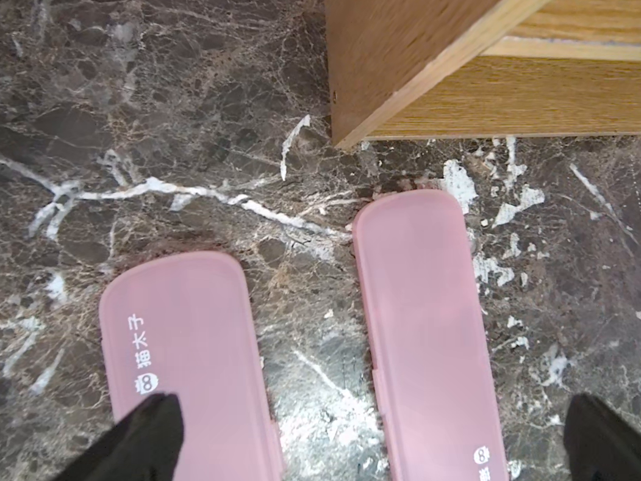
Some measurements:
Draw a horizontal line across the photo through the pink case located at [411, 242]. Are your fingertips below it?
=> yes
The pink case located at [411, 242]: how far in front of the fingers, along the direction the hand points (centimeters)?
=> 15.5
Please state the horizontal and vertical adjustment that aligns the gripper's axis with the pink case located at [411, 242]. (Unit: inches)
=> 1.0 to the right and 2.4 down
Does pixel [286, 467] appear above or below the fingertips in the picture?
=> below
